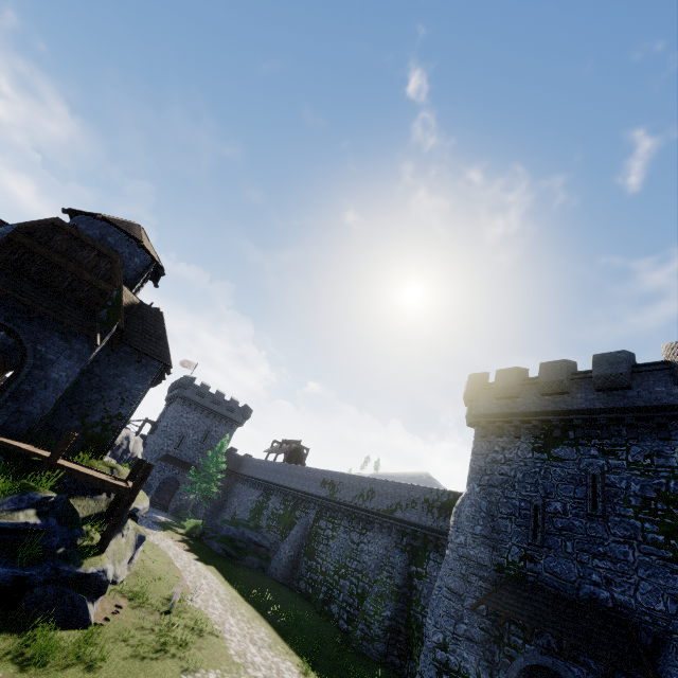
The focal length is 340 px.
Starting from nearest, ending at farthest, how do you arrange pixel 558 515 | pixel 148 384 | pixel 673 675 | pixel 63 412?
pixel 673 675 → pixel 558 515 → pixel 63 412 → pixel 148 384

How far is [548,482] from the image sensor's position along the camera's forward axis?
16109 mm

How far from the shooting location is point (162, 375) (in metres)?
20.6

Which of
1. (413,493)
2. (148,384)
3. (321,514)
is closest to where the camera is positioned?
(148,384)

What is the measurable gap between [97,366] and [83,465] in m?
5.49

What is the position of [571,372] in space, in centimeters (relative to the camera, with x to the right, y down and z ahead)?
(1208, 173, 1761)

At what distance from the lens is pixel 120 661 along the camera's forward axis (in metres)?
10.0

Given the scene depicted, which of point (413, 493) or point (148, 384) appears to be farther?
point (413, 493)

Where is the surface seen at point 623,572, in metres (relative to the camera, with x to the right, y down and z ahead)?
(10.54, 8.66, 12.56)

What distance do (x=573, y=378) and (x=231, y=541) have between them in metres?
32.6

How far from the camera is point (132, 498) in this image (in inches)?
516

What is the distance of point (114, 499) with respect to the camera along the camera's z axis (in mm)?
15141

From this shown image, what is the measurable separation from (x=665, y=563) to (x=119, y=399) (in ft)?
80.6

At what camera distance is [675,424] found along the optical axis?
44.9 ft

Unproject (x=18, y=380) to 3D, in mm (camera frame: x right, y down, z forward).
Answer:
(-12998, 1697, 13750)

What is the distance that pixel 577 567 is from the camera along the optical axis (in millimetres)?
13641

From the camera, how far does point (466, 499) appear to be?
60.3ft

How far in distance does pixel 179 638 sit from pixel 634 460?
19.3m

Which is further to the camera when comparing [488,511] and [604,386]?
[488,511]

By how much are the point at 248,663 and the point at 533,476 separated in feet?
48.3

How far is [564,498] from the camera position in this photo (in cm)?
1527

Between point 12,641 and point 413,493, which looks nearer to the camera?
point 12,641

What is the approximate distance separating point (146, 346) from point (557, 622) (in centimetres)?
2266
